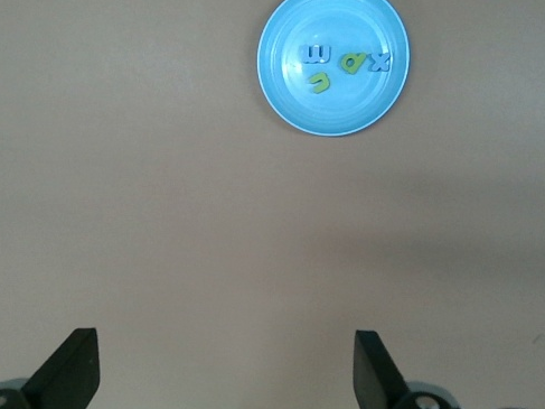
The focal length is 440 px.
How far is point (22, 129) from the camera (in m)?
0.659
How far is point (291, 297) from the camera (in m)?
0.661
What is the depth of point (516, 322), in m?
0.631
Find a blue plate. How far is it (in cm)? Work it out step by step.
Location: (332, 54)
Endpoints: (257, 58), (409, 58)
Apparent span = 409 - 257 = 152 px
Real span: about 19.9 cm
Distance = focal length * real span / apparent span = 440 * 19.9 / 152 = 57.6 cm
